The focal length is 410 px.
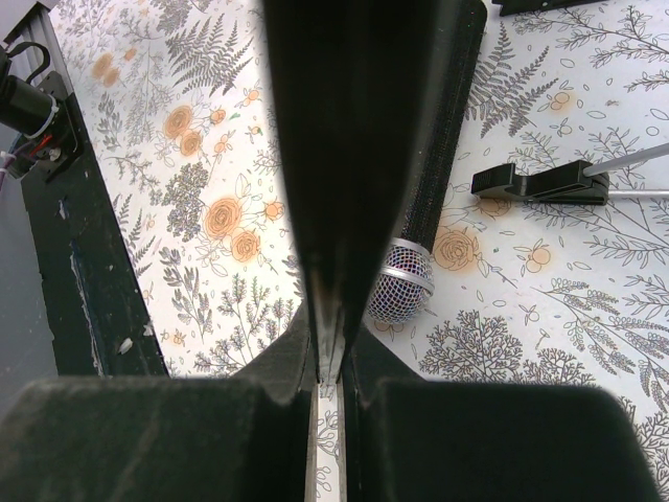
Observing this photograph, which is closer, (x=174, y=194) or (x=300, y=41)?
(x=300, y=41)

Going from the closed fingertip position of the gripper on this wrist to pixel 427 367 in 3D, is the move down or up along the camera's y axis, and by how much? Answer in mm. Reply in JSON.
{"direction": "down", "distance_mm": 50}

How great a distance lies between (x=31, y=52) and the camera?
650 millimetres

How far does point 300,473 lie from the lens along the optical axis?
0.06 metres

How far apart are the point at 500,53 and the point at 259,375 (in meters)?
0.31

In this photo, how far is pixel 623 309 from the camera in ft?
0.72

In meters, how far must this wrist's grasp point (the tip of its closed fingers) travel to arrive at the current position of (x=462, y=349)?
0.13

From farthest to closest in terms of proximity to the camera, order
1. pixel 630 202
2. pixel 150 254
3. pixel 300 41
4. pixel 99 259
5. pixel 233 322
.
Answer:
pixel 99 259 > pixel 150 254 > pixel 233 322 > pixel 630 202 > pixel 300 41

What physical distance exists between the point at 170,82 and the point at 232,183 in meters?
0.19

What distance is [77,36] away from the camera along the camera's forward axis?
608 mm

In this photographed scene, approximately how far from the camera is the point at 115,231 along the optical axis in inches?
16.92

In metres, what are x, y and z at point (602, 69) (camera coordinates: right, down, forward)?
(0.172, -0.119, 0.261)

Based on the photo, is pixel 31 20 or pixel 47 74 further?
pixel 31 20

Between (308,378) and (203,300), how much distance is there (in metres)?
0.29

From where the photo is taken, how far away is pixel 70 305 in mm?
426

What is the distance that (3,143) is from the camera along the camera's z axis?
61.2cm

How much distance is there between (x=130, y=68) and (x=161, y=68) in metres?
0.06

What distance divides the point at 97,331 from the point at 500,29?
43.8cm

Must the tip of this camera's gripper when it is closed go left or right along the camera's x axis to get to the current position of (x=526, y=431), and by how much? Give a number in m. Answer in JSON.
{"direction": "right", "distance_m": 0.017}

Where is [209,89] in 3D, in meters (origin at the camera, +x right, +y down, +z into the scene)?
(-0.132, -0.175, 0.431)

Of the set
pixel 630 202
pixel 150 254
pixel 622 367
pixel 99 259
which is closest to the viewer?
pixel 622 367

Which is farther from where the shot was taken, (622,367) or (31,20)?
(31,20)

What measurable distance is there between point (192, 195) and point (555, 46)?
0.32 m

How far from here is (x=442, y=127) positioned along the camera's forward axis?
25.9 centimetres

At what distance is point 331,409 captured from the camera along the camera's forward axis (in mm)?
273

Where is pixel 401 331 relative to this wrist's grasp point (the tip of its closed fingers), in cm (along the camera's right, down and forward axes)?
(4.5, 3.0, 11.9)

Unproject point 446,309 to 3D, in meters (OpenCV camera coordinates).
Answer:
(0.071, 0.034, 0.259)
